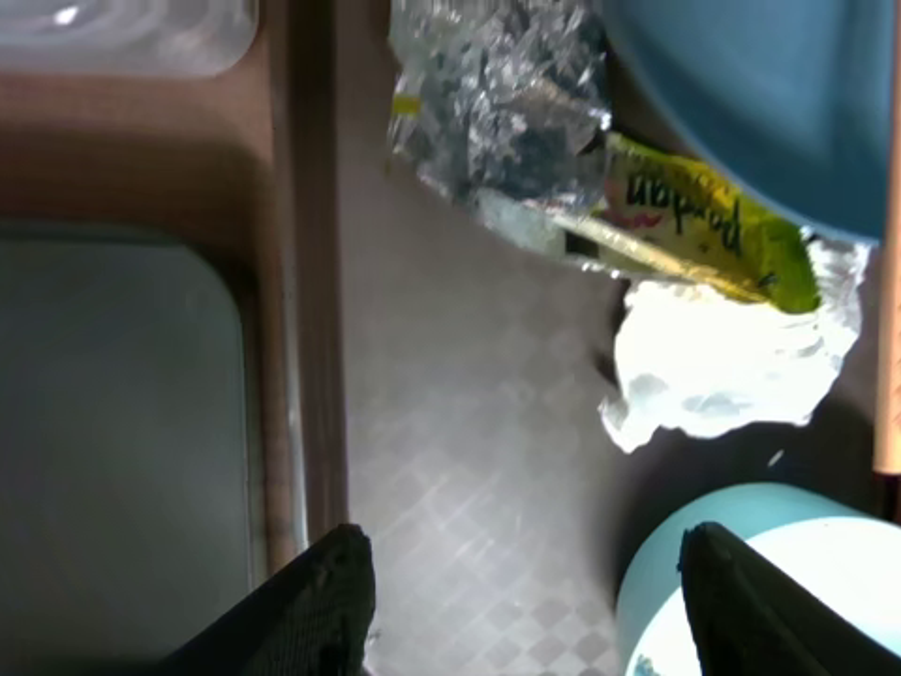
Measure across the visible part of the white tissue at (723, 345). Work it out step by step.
True size ≈ 8.0 cm
Edge pixels: (616, 363), (861, 324)
Apparent size = √((861 - 616)² + (363 - 324)²) = 248 px
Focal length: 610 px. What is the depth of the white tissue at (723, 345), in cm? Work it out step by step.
Depth = focal length · true size / apparent size = 610 · 8.0 / 248 = 19.7 cm
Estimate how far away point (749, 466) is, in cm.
22.6
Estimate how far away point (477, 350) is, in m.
0.20
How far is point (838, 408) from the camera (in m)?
0.23
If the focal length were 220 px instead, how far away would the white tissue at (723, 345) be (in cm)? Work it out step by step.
Depth = focal length · true size / apparent size = 220 · 8.0 / 248 = 7.1 cm
